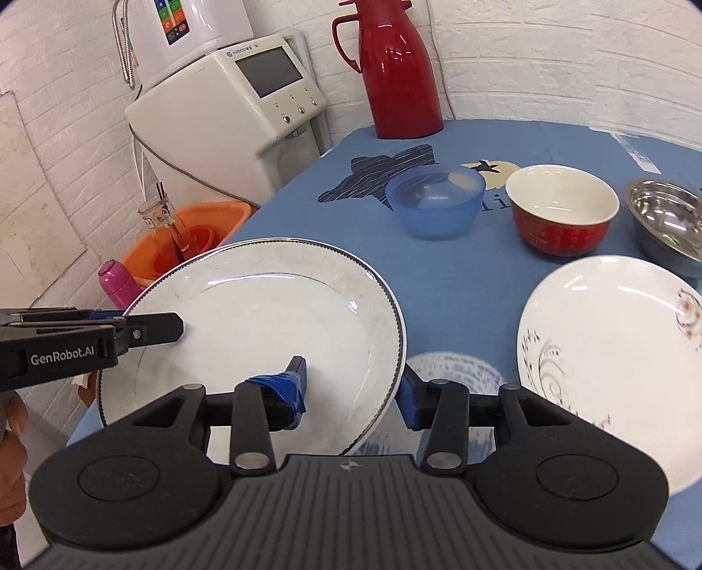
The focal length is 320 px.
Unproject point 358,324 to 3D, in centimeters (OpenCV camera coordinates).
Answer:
(0.4, 1.9, 16.1)

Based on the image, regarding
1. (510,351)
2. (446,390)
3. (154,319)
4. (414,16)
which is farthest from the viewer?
(414,16)

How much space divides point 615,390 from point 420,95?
0.555 metres

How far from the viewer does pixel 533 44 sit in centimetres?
42.0

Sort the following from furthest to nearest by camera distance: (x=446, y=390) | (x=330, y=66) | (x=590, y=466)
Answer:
1. (x=330, y=66)
2. (x=446, y=390)
3. (x=590, y=466)

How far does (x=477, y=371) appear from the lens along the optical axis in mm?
202

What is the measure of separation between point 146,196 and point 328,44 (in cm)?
66.5

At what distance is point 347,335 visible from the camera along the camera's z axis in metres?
0.162

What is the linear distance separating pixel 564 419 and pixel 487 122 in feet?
2.141

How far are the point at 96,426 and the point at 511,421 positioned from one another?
36.3 centimetres

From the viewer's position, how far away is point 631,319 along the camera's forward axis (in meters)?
0.174

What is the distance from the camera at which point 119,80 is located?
0.624 metres

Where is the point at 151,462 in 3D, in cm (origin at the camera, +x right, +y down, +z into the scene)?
(-4.0, 3.5, 5.0)

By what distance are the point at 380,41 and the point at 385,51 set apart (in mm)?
22

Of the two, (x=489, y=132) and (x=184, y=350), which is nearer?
(x=184, y=350)

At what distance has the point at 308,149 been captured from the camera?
2.448 ft

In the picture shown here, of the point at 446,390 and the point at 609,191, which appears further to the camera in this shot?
the point at 609,191

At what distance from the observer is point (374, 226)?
0.360 m

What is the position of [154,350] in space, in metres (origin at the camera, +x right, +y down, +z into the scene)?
(-0.118, 0.039, 0.170)

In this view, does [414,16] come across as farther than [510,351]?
Yes

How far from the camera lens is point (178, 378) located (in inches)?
6.43

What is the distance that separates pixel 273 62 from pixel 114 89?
0.527 metres

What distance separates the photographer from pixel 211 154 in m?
0.629
